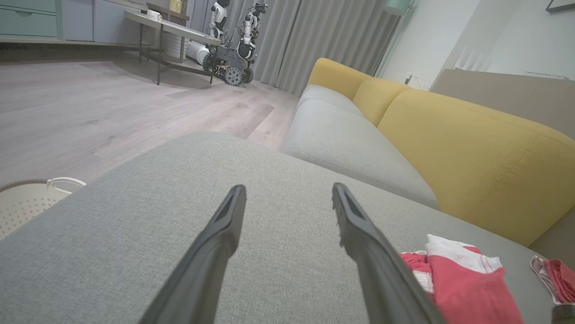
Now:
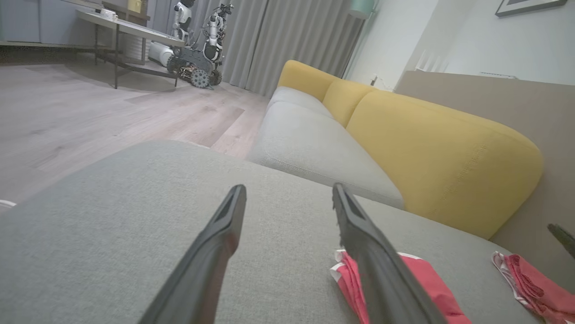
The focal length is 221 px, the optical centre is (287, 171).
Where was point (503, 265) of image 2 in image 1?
[542, 270]
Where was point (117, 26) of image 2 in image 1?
[162, 26]
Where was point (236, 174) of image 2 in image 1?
[277, 164]
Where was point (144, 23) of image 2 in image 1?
[184, 23]
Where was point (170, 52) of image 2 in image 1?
[206, 51]
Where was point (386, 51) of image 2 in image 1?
[422, 48]
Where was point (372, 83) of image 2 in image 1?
[406, 81]
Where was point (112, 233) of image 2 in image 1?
[179, 206]
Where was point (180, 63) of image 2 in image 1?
[215, 61]
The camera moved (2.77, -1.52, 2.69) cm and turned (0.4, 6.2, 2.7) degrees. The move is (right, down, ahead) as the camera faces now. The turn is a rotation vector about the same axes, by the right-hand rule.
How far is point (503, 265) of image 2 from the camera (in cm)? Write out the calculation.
Match in image 1: (542, 270)
Lens distortion: too large to triangulate
Depth by eye ≈ 44.1 cm
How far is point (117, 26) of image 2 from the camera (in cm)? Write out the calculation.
Match in image 1: (162, 26)
Lens distortion: too large to triangulate
Depth by eye ≈ 143.7 cm
